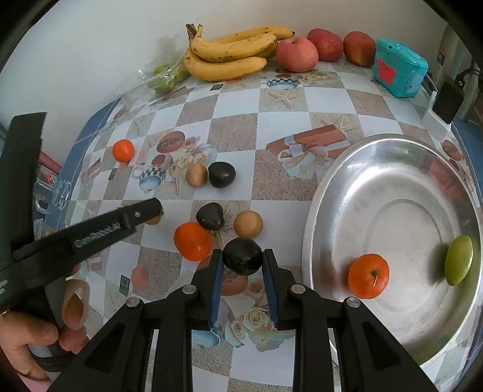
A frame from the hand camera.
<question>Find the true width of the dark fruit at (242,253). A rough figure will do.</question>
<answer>3 cm</answer>
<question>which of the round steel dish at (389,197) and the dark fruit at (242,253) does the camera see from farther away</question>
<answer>the round steel dish</answer>
